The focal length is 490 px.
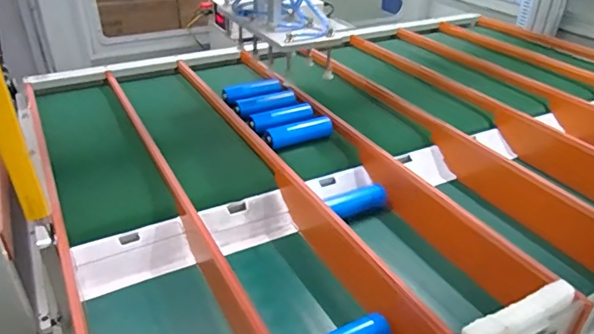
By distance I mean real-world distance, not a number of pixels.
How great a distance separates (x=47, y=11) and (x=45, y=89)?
369 millimetres

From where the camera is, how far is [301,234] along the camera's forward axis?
809mm

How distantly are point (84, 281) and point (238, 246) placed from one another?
0.233 metres

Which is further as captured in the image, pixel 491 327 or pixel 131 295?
pixel 131 295

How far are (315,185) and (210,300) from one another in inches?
11.40

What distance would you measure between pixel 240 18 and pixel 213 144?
0.251m

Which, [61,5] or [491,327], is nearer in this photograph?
[491,327]

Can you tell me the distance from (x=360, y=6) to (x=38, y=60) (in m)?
1.826

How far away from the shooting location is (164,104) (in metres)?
1.106

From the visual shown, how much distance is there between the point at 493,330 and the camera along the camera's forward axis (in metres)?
0.513

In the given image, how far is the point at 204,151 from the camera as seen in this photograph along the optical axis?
951mm

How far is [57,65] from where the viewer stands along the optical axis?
4.741 ft

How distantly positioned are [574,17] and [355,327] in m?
1.444

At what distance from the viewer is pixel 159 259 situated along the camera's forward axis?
0.742 m

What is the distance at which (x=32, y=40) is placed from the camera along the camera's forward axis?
54.33 inches

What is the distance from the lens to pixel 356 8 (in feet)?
9.045

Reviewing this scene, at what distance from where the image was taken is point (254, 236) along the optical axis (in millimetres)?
796

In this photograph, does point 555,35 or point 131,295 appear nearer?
point 131,295

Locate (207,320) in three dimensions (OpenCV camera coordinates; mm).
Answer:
(-121, 208, 646)

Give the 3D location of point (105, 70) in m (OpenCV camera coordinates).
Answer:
(-0.473, -0.238, 1.203)

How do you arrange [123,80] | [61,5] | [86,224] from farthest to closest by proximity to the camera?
[61,5] > [123,80] > [86,224]

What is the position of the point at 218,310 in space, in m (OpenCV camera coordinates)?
(-0.110, 0.200, 0.667)

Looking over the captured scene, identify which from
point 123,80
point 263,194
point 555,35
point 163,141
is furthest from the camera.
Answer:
point 555,35
